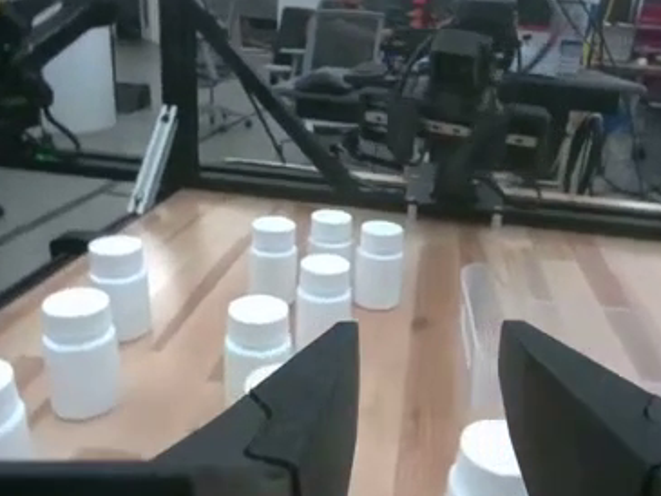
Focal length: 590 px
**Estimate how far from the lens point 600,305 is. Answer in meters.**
0.539

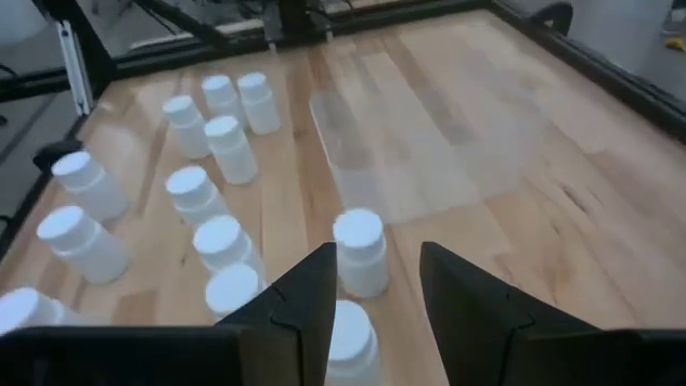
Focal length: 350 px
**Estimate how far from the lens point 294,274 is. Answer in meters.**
0.081

